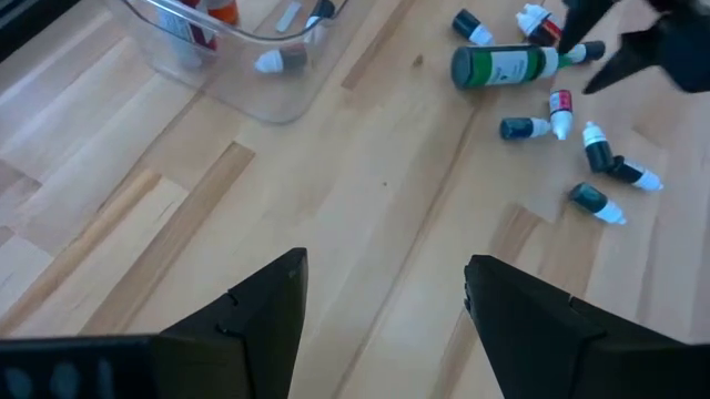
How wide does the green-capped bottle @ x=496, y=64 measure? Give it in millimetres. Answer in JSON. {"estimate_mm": 33}
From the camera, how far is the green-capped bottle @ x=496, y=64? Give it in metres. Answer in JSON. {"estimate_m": 0.315}
